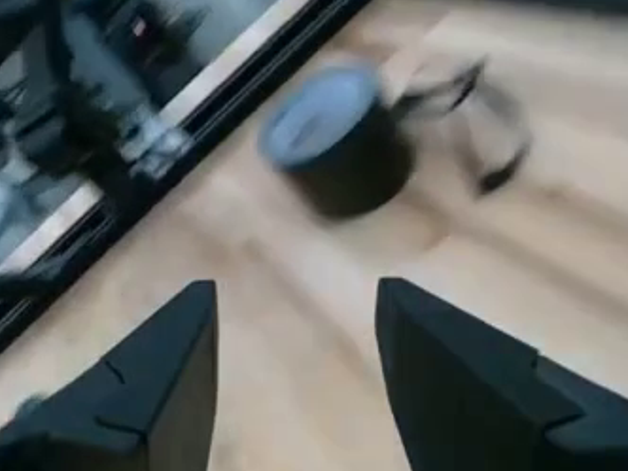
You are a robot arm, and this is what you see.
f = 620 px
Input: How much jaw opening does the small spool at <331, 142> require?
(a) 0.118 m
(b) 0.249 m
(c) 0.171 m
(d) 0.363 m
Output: a
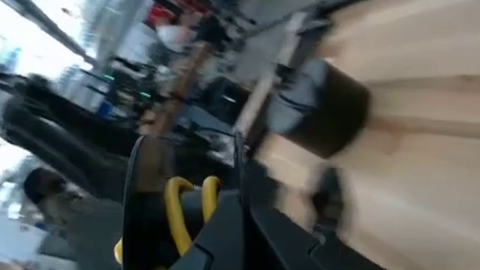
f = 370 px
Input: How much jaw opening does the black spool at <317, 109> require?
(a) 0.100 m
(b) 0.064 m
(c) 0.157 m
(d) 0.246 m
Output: a
